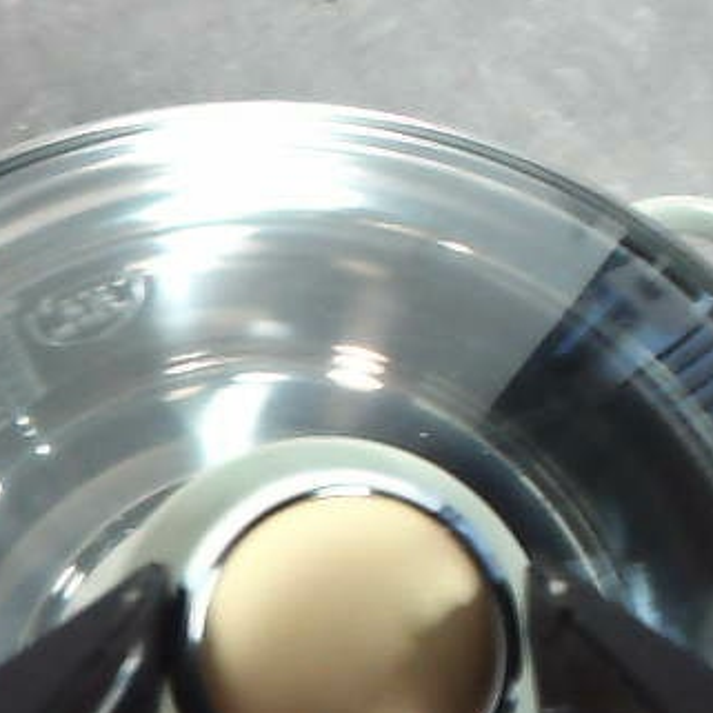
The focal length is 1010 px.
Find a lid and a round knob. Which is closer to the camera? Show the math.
Lid: pixel (141, 300), depth ~ 20.4 cm
Round knob: pixel (354, 631), depth ~ 12.0 cm
Depths: 12.0 < 20.4
Closer to the camera: round knob
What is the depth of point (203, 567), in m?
0.123
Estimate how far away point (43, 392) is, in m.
0.203
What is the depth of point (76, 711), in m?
0.098
